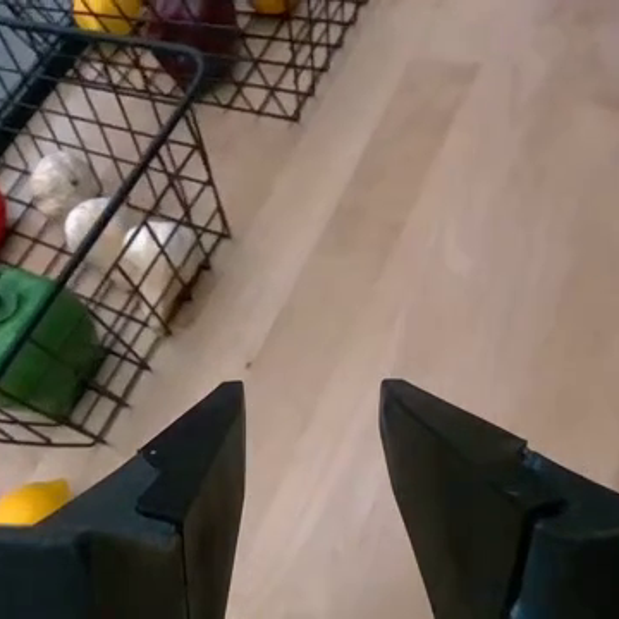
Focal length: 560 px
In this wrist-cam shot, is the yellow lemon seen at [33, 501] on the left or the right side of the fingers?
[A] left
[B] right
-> [A]
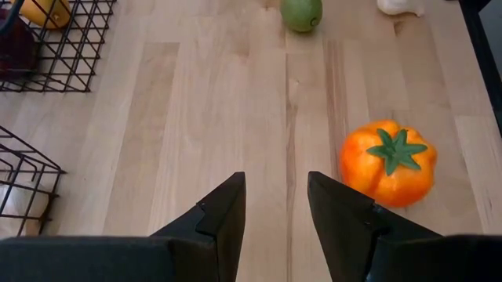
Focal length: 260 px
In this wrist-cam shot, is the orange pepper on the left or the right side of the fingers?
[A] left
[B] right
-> [B]
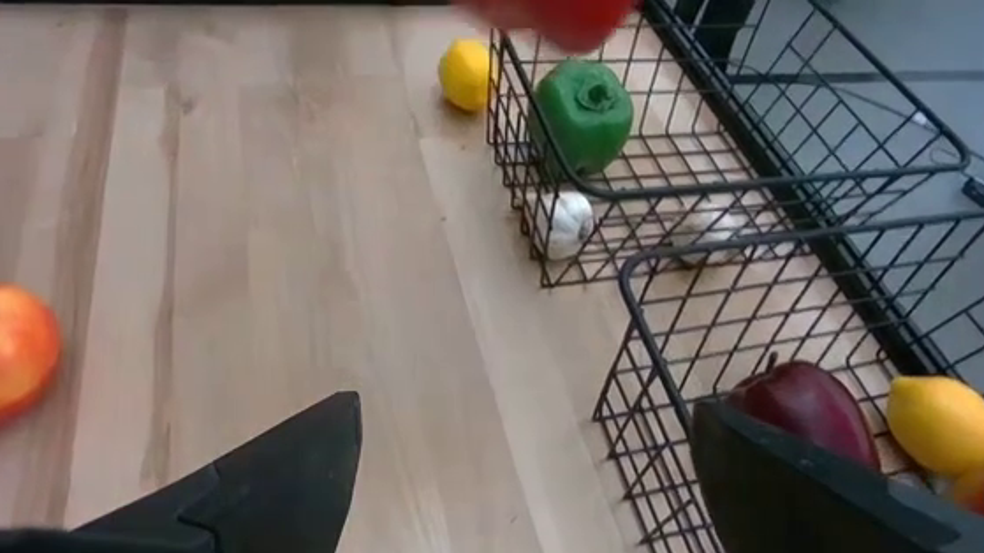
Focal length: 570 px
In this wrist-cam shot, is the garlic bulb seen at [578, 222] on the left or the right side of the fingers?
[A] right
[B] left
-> [A]
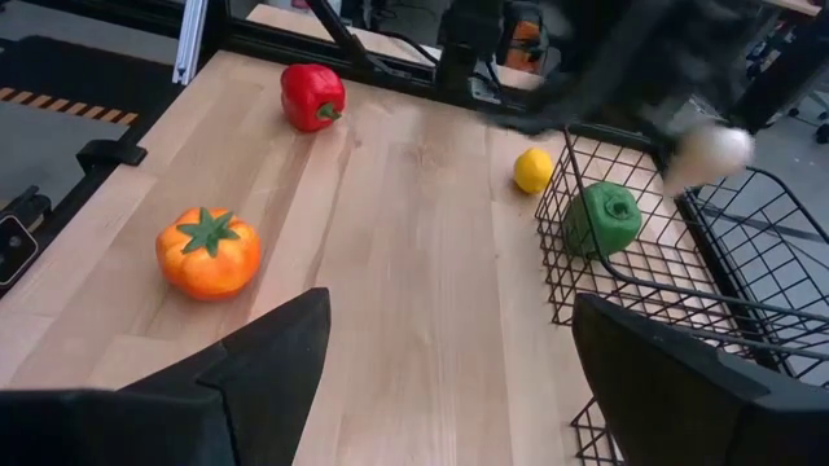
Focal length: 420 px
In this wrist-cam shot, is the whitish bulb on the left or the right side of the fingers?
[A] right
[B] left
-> [A]
